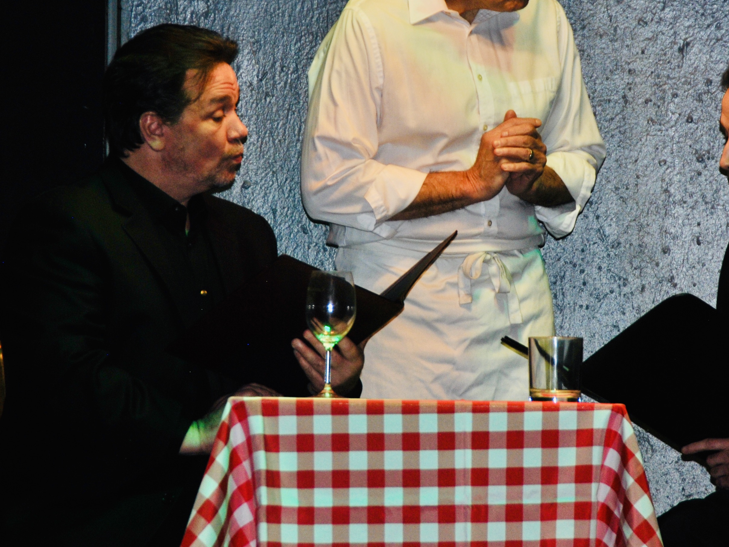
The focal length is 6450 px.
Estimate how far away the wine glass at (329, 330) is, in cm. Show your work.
Edge pixels: (330, 271), (330, 398)
Physical size ≈ 19.5 cm
Size in pixels = 398 - 271 = 127 px
Depth = focal length * physical size / size in pixels = 6450 * 19.5 / 127 = 990.4 cm
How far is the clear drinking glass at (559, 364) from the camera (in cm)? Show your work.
Edge pixels: (555, 336), (555, 399)
Physical size ≈ 9.9 cm
Size in pixels = 399 - 336 = 63 px
Depth = focal length * physical size / size in pixels = 6450 * 9.9 / 63 = 1013.6 cm
